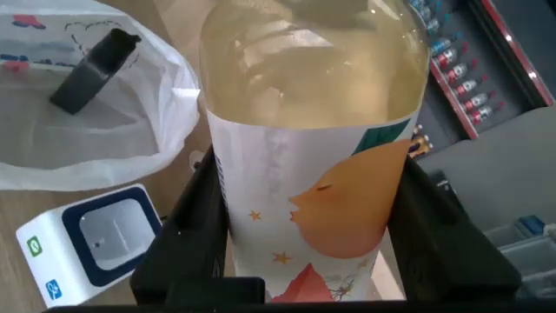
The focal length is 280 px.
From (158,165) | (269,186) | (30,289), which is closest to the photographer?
(269,186)

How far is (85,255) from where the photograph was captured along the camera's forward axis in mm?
272

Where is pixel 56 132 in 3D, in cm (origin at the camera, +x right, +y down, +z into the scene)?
(-27.7, -2.8, 35.7)

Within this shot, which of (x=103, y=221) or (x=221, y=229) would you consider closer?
(x=221, y=229)

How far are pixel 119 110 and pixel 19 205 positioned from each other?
0.188m

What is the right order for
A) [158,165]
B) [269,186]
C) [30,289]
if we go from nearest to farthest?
[269,186] → [30,289] → [158,165]

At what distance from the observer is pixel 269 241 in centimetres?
8.7

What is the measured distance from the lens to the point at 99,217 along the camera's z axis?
0.952ft

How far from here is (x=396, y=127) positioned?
71mm

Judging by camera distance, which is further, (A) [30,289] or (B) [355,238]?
(A) [30,289]

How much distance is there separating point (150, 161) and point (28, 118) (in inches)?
5.81

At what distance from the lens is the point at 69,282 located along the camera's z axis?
261 mm

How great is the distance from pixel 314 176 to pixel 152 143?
17.35 inches

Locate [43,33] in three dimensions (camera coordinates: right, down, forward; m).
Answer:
(-0.271, -0.142, 0.330)

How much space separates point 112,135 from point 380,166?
1.427 ft

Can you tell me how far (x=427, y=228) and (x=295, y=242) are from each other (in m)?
0.037

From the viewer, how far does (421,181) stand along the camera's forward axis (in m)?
0.090

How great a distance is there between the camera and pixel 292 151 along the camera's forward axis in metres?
0.067

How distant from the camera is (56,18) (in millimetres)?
327

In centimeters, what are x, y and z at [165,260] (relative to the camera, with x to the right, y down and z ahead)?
(-2.7, 2.6, 6.9)

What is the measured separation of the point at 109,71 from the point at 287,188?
366 mm

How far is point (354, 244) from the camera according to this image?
3.51 inches
